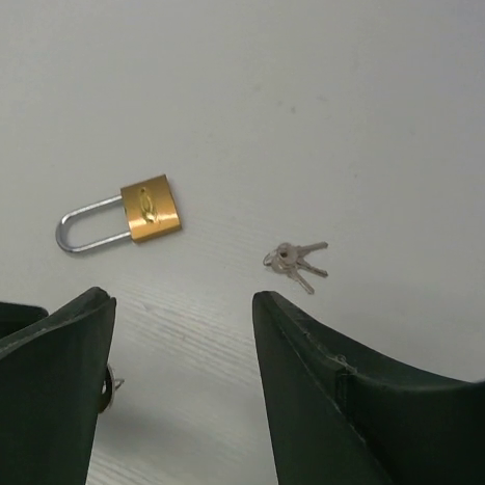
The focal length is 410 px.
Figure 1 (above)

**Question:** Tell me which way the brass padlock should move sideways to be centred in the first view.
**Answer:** right

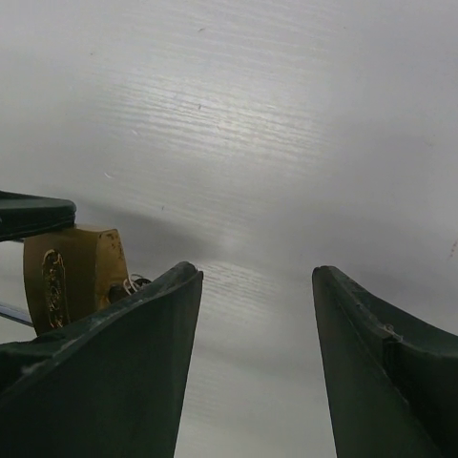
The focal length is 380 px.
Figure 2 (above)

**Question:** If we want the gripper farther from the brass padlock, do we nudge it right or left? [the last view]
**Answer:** right

